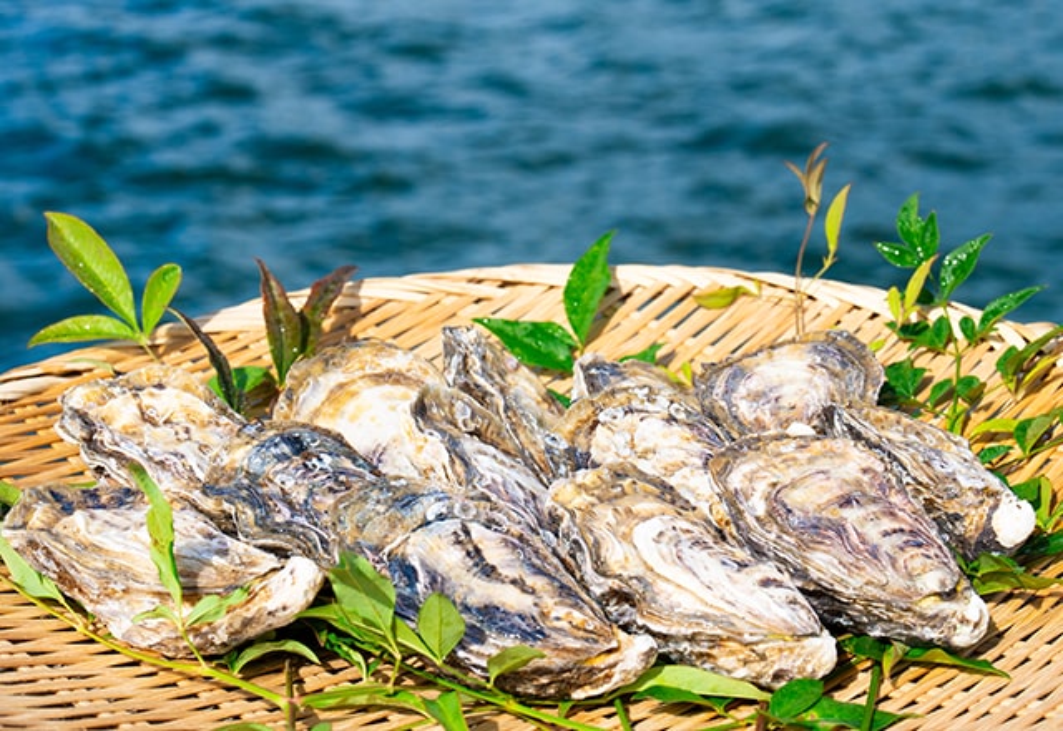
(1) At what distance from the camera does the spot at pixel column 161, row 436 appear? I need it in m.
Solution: The spot at pixel column 161, row 436 sits about 0.826 m away.
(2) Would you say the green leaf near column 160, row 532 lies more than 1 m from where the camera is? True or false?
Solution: false
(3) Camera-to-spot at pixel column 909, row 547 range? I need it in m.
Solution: I'd say 0.721 m.
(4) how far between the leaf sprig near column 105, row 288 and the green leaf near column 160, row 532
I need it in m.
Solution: 0.263 m or so.
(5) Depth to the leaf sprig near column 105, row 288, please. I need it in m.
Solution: 0.935 m.
